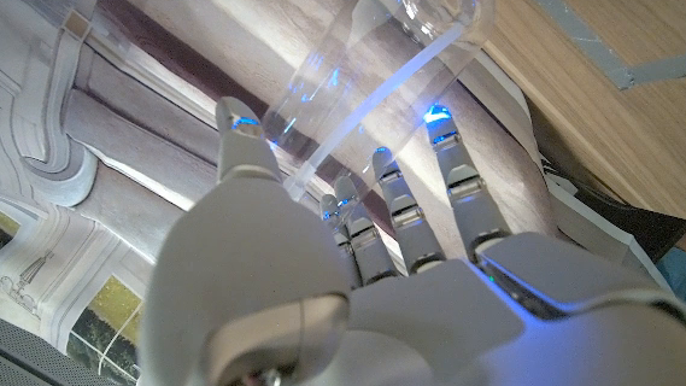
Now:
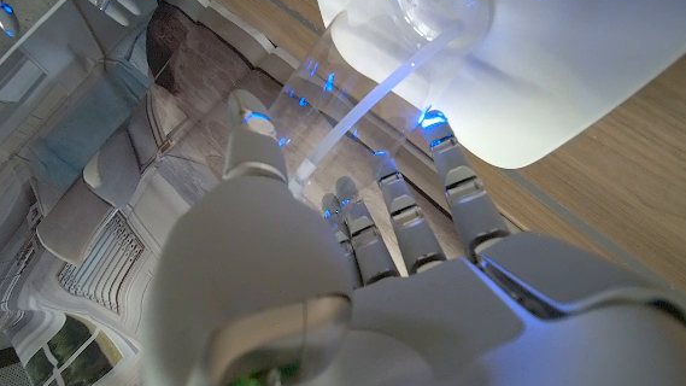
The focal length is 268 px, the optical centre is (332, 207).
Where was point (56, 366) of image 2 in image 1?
out of view
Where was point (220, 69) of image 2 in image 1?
out of view
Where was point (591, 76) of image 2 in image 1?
out of view
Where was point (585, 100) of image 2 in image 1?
out of view
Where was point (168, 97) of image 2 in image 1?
out of view
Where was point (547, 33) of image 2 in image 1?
out of view
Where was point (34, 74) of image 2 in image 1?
out of view
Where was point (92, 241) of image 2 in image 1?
out of view
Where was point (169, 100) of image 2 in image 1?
out of view
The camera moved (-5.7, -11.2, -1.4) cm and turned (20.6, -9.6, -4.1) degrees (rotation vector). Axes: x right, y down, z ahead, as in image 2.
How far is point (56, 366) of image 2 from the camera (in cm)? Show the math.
Match in image 1: out of view, so can't triangulate
Depth by eye ≈ 60.4 cm
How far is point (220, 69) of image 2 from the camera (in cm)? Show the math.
Match in image 1: out of view, so can't triangulate
Depth by eye ≈ 49.8 cm
